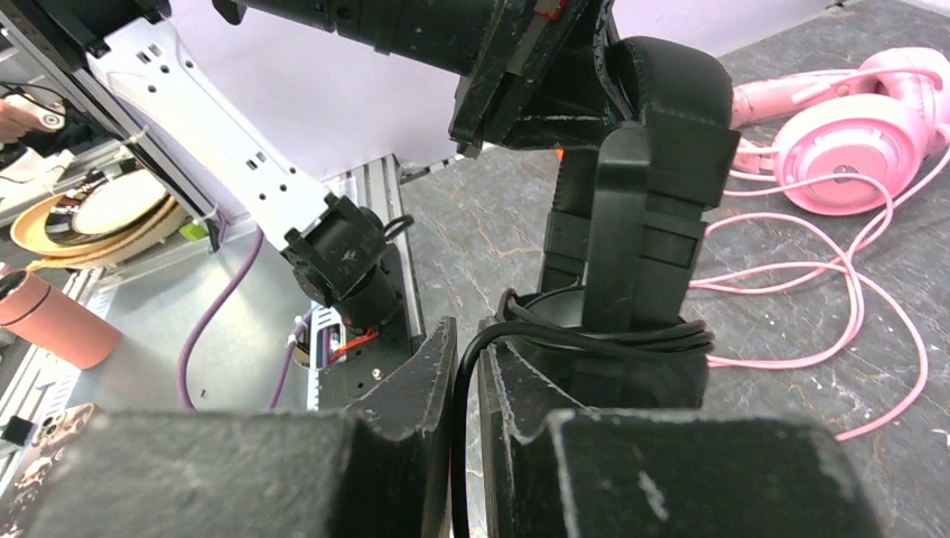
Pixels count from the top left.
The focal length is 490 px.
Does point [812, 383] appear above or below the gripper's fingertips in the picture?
below

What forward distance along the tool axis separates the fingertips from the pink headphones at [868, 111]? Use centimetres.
25.6 centimetres

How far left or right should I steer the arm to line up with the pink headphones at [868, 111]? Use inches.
12.4 inches right

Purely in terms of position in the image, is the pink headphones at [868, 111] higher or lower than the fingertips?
higher

